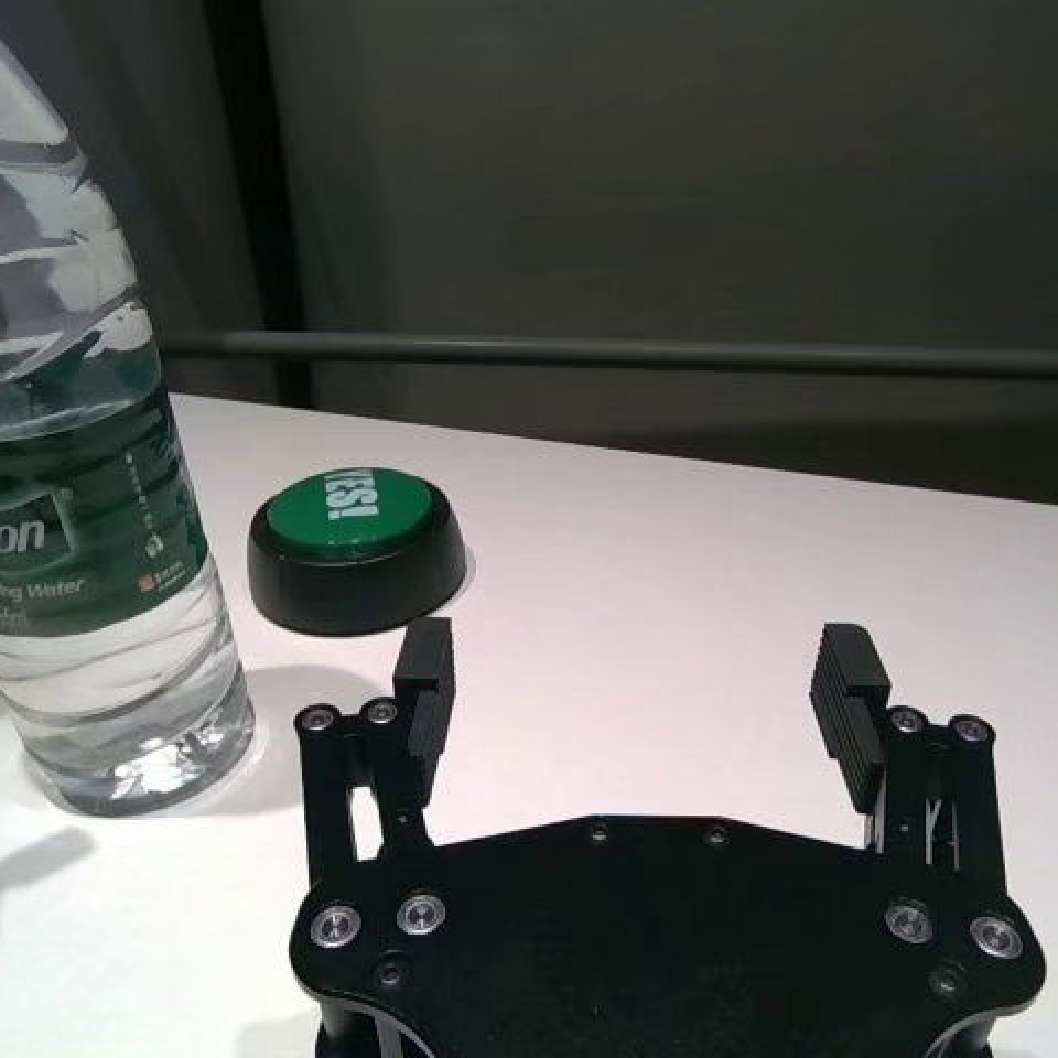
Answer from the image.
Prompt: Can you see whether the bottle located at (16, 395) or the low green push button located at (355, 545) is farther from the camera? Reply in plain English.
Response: The low green push button, I'd say.

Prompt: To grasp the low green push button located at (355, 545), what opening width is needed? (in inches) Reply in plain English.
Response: Looks like 3.2 inches.

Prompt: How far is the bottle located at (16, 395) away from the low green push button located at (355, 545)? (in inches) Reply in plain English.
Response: About 5.7 inches apart.

